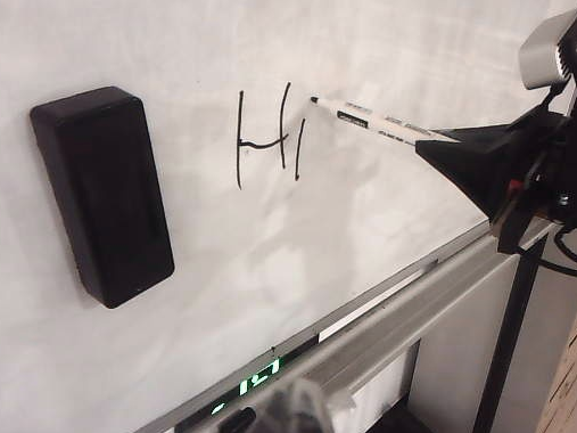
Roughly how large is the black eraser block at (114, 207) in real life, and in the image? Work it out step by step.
Actual span ≈ 12.6 cm
Edges: (81, 94), (140, 292)
Span in the image = √((140 - 81)² + (292 - 94)²) = 207 px
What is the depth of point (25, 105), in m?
0.260
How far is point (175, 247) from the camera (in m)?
0.372
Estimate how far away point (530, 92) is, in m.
0.821
